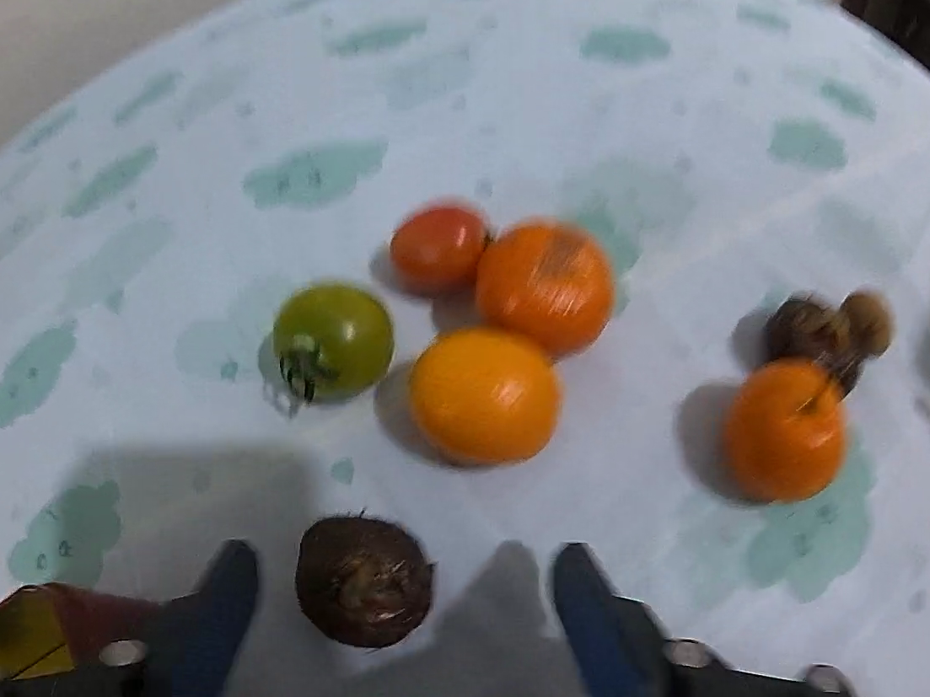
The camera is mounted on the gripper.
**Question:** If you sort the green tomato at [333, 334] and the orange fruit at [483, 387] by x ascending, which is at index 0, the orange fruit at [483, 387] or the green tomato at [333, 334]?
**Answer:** The green tomato.

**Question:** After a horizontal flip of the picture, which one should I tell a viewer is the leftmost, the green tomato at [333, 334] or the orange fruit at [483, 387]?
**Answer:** The orange fruit.

